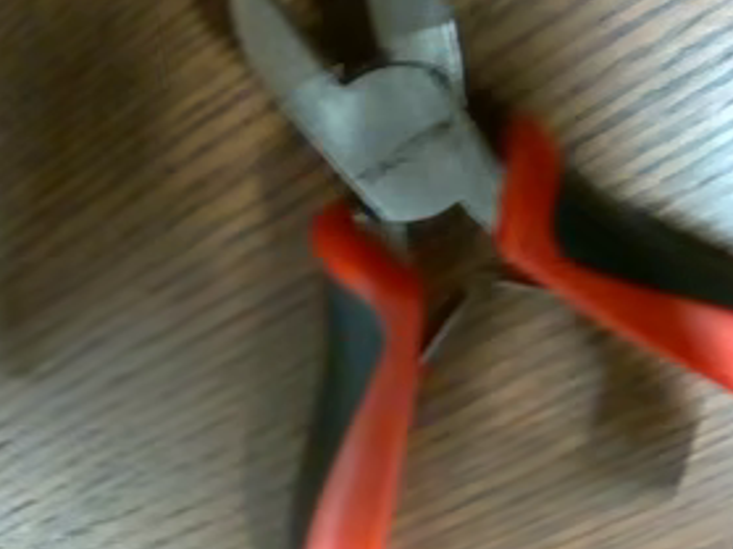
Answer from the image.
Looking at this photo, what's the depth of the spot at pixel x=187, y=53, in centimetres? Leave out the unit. 8.4
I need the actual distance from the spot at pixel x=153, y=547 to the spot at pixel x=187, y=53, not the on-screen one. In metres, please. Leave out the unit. 0.069
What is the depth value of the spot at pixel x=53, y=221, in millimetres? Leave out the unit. 93
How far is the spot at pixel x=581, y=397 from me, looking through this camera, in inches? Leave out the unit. 4.1
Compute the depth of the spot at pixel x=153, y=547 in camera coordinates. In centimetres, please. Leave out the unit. 11.7
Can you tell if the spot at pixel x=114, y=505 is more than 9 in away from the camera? No
